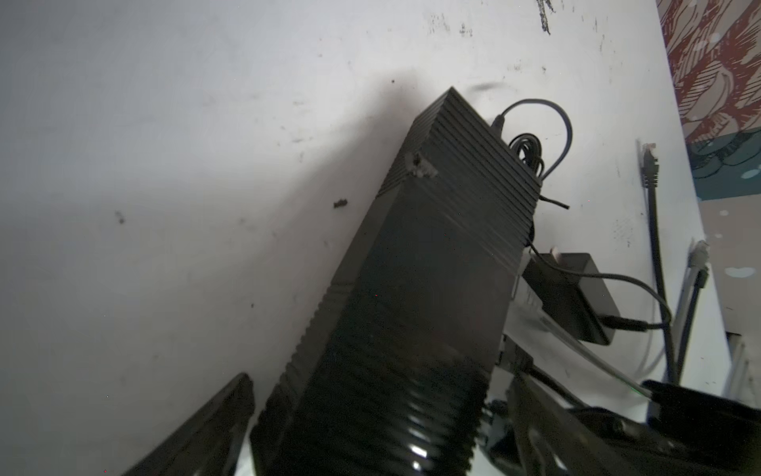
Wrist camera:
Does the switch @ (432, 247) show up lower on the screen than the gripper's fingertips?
no
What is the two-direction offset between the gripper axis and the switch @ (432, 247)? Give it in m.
right: 0.021 m / up: 0.040 m
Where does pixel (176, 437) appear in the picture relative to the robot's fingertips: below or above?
below
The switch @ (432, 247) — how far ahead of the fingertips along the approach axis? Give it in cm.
around 2.3 cm
